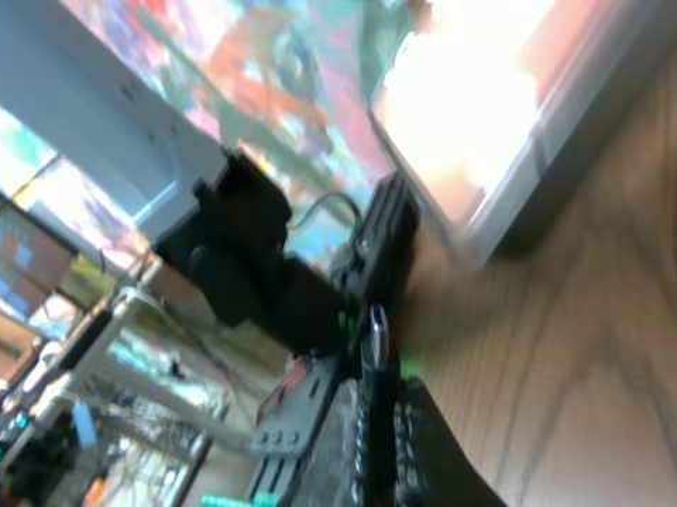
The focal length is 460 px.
**Which is farther from the spot the photo was taken from, the surface at (61,371) or the surface at (193,57)?**
the surface at (61,371)

**quick check: the surface at (563,396) or the surface at (55,211) closer to cam?**
the surface at (563,396)

**Please tell me the depth of the surface at (24,245) as seen from the camera.**
154.0 centimetres

**depth of the surface at (600,331)**
21.5 centimetres

**Can you tell how far the surface at (271,324) is from the camera?**
31.5 centimetres

